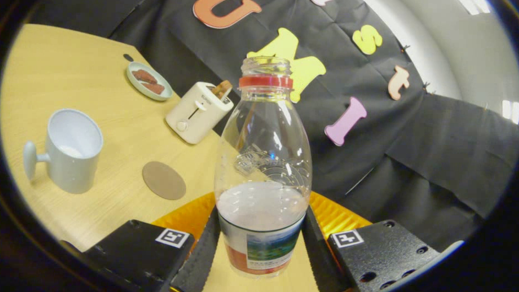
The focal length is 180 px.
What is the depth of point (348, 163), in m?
0.954
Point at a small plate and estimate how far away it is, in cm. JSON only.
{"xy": [135, 66], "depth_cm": 53.2}
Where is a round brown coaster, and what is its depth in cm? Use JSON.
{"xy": [164, 182], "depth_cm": 28.9}
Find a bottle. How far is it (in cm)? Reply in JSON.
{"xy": [265, 161], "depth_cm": 8.8}
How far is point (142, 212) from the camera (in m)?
0.188
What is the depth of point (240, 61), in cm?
78.2
